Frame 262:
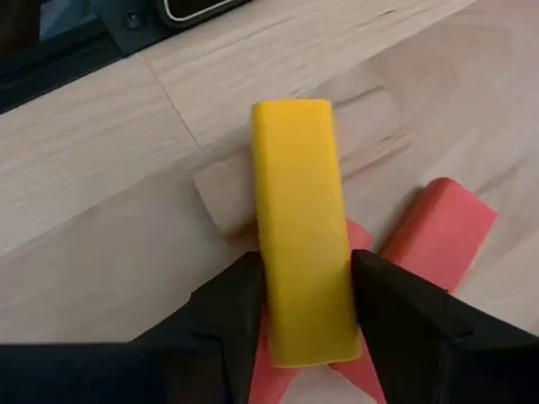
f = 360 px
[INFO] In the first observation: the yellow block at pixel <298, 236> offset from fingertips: left 3 mm / up 14 mm / back 8 mm
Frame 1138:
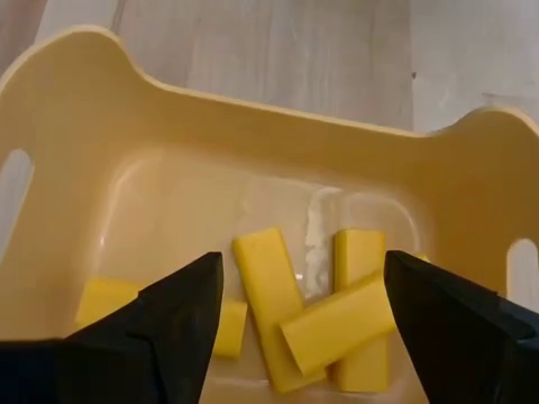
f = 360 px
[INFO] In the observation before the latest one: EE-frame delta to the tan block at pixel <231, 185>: left 23 mm / up 22 mm / forward 10 mm
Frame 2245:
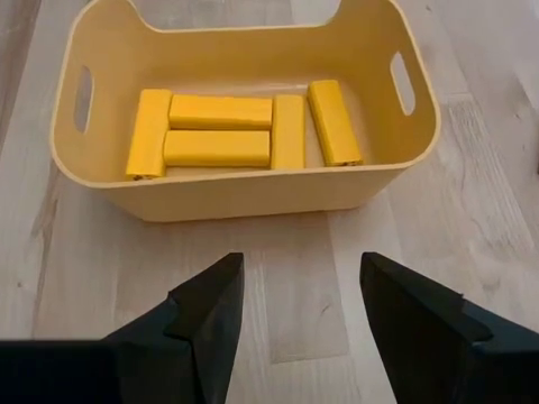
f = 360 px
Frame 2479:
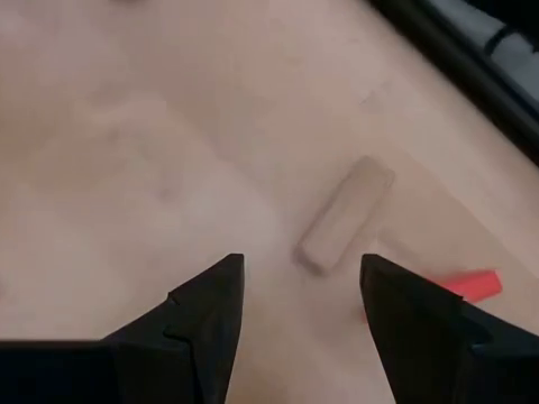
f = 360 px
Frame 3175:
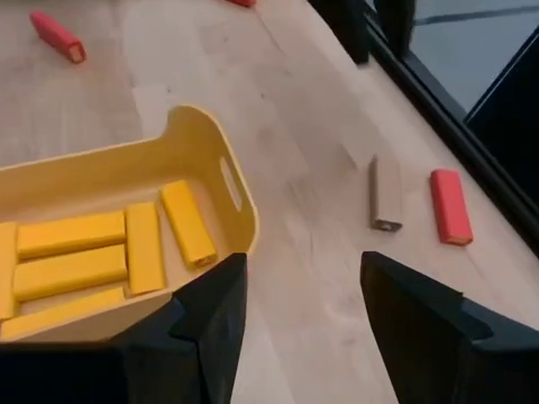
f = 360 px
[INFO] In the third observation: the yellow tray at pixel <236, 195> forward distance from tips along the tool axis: 89 mm
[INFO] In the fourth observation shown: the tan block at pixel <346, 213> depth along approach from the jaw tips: 112 mm
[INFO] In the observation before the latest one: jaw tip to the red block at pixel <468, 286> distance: 142 mm
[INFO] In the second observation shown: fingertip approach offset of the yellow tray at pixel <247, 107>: 67 mm
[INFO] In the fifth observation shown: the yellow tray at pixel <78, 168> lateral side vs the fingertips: left
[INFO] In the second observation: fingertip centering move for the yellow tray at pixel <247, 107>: left 21 mm / up 39 mm
